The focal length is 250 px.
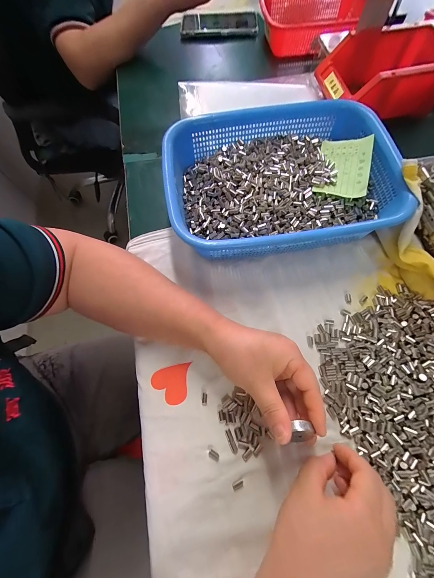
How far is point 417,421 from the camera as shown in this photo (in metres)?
0.245

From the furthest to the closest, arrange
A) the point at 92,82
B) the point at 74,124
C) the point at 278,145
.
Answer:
the point at 74,124 → the point at 92,82 → the point at 278,145

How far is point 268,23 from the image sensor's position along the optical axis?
46.4 centimetres

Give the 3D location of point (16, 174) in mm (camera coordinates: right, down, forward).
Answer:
(-756, -433, 929)

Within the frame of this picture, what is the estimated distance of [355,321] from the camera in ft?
0.984

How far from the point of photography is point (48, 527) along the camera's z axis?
22.7cm

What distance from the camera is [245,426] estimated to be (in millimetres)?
262

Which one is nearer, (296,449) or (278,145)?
(296,449)

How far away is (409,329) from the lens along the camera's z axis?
0.927 feet

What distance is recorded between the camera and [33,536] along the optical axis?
202 millimetres

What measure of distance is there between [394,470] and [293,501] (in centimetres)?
12.0

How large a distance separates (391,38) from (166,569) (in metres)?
0.765

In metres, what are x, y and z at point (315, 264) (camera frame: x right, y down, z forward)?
(0.131, -0.033, 0.328)

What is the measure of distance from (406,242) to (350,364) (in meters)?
0.158

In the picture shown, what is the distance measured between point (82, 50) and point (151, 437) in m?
0.717

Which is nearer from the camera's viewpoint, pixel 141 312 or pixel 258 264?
pixel 141 312

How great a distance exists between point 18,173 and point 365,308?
3.956ft

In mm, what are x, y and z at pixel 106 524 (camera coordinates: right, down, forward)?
(-161, 342, 357)

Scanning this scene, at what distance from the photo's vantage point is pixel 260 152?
0.349 m

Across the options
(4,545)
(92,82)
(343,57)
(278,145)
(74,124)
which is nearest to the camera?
(4,545)

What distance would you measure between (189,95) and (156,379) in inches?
17.07

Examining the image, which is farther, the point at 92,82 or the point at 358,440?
the point at 92,82

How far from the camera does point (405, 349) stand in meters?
0.275
